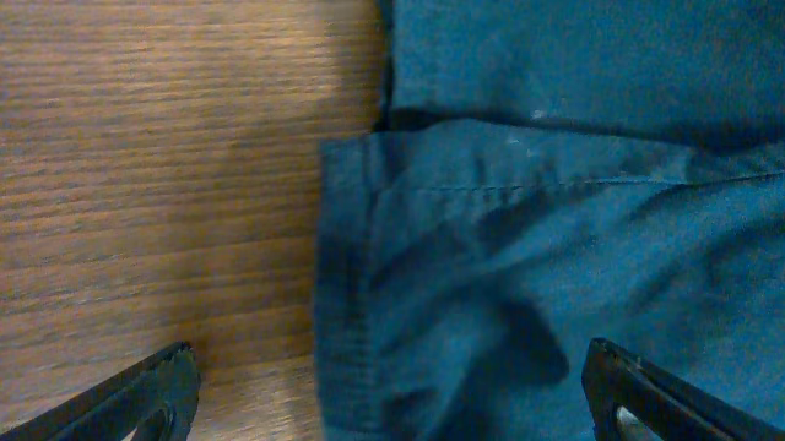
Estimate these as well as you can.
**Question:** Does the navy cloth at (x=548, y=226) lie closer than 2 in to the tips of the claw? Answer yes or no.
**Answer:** No

